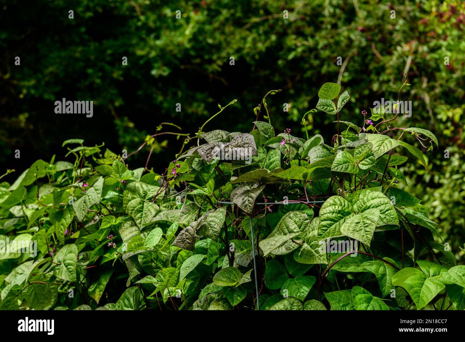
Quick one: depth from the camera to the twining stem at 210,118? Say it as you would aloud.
six feet
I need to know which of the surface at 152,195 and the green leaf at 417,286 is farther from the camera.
the surface at 152,195
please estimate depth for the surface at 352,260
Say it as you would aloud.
five feet
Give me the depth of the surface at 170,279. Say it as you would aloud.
six feet
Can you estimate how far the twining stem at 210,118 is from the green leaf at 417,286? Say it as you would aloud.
two feet
